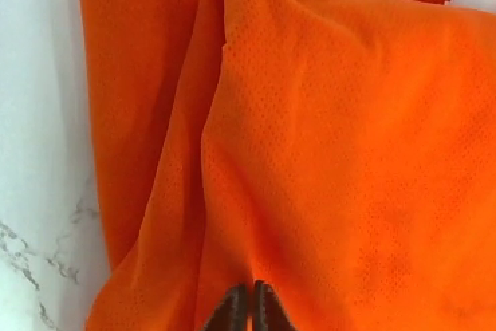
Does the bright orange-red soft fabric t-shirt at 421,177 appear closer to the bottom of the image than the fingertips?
no
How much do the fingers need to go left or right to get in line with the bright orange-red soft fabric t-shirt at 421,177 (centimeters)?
5.2 centimeters right
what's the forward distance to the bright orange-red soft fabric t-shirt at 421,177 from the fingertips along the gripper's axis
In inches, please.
about 1.3 inches
